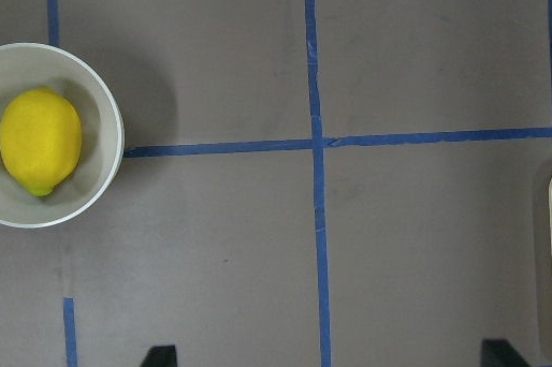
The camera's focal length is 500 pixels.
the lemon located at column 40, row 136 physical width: 7.4cm
